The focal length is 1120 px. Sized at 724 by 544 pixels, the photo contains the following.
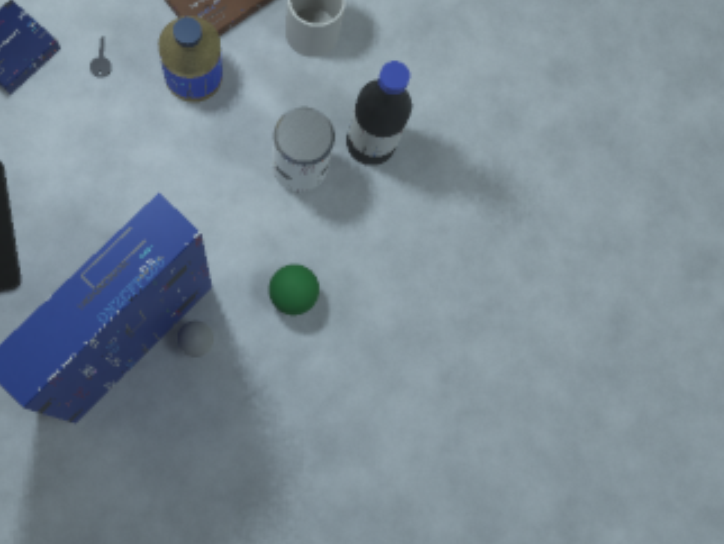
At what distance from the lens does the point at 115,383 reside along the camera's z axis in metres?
1.240

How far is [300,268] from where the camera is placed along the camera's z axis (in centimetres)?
123.8

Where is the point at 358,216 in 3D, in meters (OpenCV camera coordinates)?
(-0.005, -0.064, 1.303)

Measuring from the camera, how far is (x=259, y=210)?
1.293 meters

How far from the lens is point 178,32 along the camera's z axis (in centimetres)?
117.5

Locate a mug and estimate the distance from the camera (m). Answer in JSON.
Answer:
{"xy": [313, 5], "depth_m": 1.331}

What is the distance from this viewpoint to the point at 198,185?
4.236 feet

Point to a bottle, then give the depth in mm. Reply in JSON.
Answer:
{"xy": [381, 115], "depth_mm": 1157}

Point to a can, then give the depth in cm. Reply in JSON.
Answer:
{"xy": [302, 149], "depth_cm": 118.4}

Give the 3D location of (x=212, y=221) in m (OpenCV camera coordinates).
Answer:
(-0.172, -0.058, 1.286)

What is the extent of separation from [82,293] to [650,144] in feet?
2.391

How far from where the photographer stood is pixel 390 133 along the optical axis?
119.1 cm

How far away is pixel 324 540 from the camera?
4.061ft

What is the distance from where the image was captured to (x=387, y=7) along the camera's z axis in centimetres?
135.2
